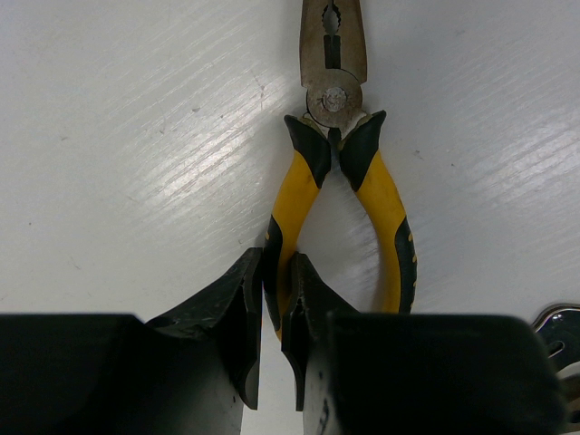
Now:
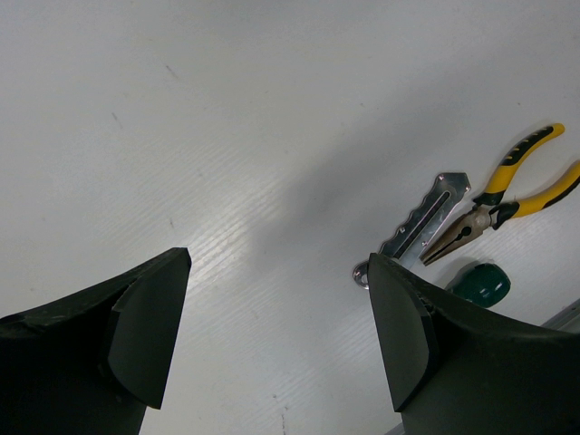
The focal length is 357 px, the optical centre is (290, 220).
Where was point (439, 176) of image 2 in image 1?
[551, 312]
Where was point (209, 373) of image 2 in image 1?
out of view
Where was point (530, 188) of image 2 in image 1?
out of view
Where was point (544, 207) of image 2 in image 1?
out of view
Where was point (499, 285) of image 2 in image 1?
out of view
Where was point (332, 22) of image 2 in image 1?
out of view
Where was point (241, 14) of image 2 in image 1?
out of view
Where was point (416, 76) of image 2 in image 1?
[566, 92]
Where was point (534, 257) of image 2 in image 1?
out of view
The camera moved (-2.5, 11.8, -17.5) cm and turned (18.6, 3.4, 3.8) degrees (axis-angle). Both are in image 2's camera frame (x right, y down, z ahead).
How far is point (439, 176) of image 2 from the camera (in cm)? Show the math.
Match in image 1: (551, 312)
Lens distortion: small
With the camera's turn undone = (551, 312) rotated by (-18.6, -3.4, -3.8) degrees = (563, 424)
Shift in y = 424 - 176 = 248 px
Pixels from centre = 424 - 220 = 204 px
Depth = (focal length × move down - pixels from centre × move ahead) / shift = (357 × 11.8 - 204 × (-17.5)) / 248 = (4212.6 - (-3570)) / 248 = 7782.6 / 248 = 31.4 cm
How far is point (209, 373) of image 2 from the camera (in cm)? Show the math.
Match in image 1: out of view, so can't triangulate
Depth ≈ 32.1 cm
